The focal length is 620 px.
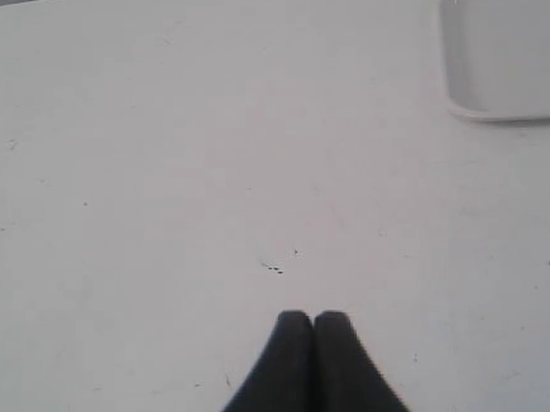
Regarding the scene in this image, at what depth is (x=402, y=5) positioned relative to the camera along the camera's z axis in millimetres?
553

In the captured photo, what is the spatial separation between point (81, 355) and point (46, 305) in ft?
0.148

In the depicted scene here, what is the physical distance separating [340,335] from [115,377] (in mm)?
208

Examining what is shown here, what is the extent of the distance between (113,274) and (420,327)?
16.5 centimetres

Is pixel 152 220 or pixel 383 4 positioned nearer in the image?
pixel 152 220

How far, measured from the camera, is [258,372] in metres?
0.093

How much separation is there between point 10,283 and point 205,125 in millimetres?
168

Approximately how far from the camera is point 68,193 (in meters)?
0.407

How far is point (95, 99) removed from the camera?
503mm

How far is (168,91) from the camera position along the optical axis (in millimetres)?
494

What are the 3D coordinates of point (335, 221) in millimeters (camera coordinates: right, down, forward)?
(34, 9, 345)

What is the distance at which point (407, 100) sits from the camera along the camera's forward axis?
43.0cm

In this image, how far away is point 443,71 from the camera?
0.446 metres

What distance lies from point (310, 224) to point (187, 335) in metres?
0.092

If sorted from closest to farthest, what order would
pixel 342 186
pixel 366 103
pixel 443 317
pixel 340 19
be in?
pixel 443 317, pixel 342 186, pixel 366 103, pixel 340 19

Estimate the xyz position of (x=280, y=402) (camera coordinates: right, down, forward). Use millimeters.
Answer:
(1, 26, 84)

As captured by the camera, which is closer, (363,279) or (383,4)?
(363,279)

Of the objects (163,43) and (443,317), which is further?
(163,43)

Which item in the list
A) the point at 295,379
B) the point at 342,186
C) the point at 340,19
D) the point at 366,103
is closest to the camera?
the point at 295,379

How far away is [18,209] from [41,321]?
0.107 meters

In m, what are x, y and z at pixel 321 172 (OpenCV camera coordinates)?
(0.029, -0.021, 0.382)

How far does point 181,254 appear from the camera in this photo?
345 millimetres

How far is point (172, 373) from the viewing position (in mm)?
285
